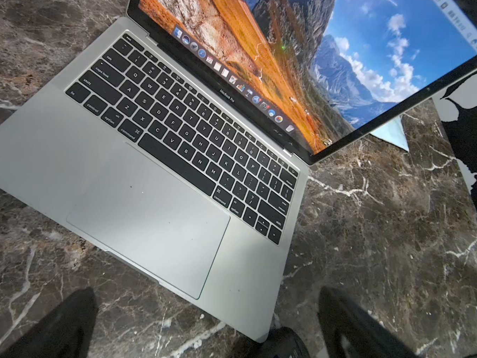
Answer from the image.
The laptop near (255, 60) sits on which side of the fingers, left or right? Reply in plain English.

The laptop near (255, 60) lies to the gripper's right.

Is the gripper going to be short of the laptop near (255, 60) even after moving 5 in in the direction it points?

yep

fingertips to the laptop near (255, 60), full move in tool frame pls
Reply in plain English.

Shift 2.2 in to the right, 2.6 in up and 8.8 in forward.

